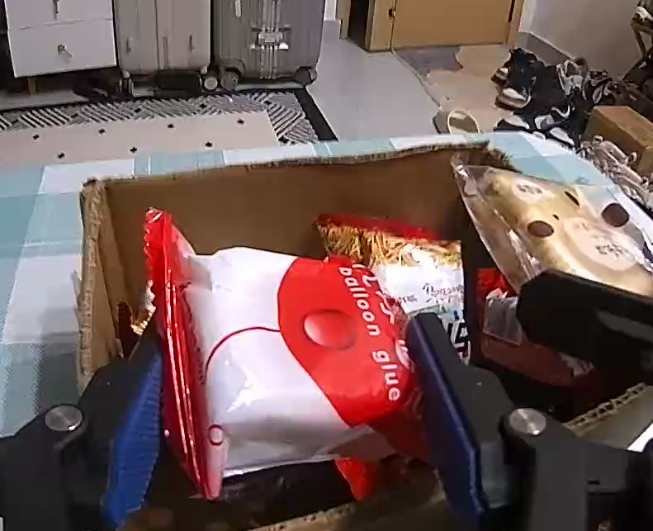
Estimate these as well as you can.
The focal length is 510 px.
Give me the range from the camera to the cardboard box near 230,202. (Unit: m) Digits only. 0.292
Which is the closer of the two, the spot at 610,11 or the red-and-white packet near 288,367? red-and-white packet near 288,367
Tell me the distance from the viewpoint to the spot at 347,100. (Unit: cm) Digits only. 221.1
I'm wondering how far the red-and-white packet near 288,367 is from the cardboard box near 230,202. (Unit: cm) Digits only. 19.6
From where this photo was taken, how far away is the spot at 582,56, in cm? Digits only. 282.8
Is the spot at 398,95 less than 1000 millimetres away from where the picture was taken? No.
